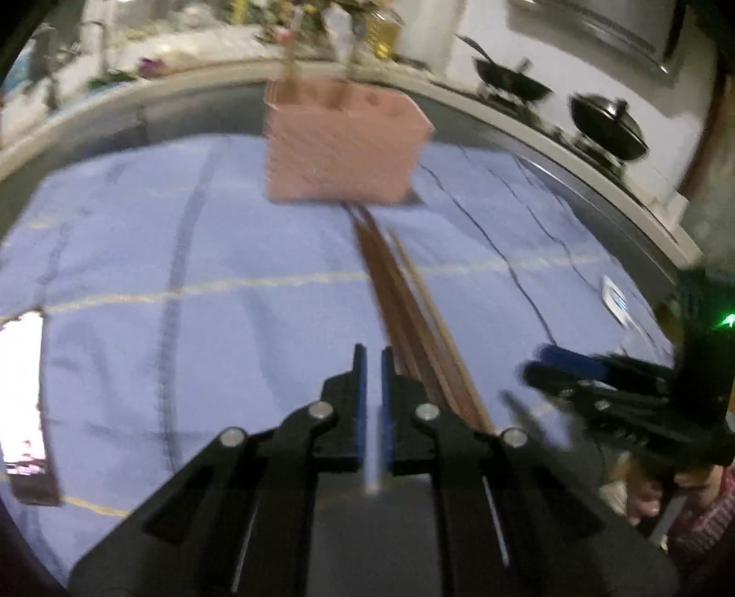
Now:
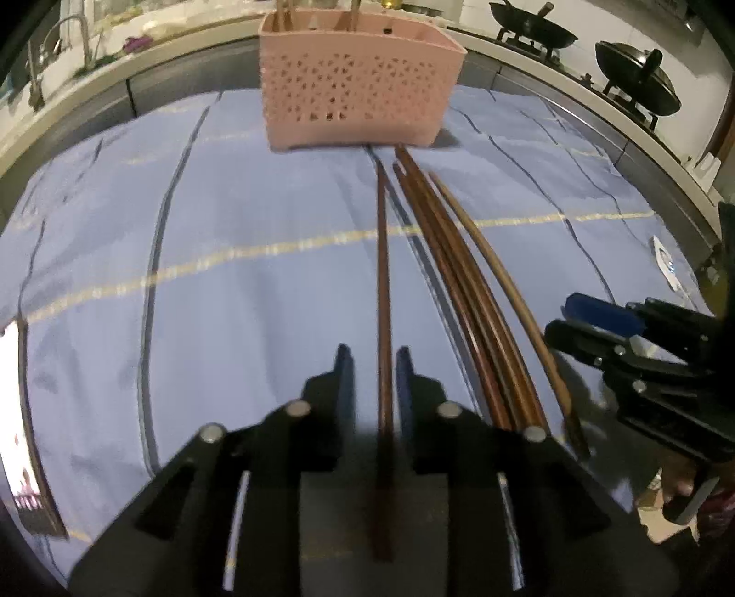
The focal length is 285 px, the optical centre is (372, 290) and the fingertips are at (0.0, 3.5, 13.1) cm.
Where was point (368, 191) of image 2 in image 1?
[343, 241]
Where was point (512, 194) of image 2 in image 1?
[463, 247]
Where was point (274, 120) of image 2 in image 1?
[274, 178]
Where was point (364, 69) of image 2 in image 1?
[349, 145]
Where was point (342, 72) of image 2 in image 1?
[331, 146]
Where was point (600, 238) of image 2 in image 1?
[544, 282]
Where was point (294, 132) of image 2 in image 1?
[289, 190]
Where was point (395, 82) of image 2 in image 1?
[371, 156]
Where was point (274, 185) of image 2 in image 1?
[272, 232]
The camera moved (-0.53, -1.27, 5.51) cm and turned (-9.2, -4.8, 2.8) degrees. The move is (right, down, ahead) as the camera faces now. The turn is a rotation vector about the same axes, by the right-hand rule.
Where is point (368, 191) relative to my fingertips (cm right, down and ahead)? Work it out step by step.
Match in image 1: (343, 241)
Lens distortion: small
Without the rotation = (343, 241) rotated by (9.2, 4.8, -2.8) degrees = (363, 193)
Shift in x = 363 - 368 = -5 px, too small to triangulate
Estimated depth: about 19.1 cm
Right of the camera: about -0.3 cm
Down from the camera: about -7.0 cm
Offset = (right, down, depth) - fingertips = (-0.3, -7.0, 19.1) - (0.0, 3.5, 13.1) = (-0.3, -10.5, 6.0) cm
Between the fingers? no
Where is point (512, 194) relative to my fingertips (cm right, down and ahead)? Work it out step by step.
Match in image 1: (463, 247)
Lens distortion: too large to triangulate
Estimated depth: about 22.2 cm
Right of the camera: about 12.6 cm
Down from the camera: about -8.6 cm
Offset = (right, down, depth) - fingertips = (12.6, -8.6, 22.2) - (0.0, 3.5, 13.1) = (12.6, -12.1, 9.1) cm
Between the fingers? no
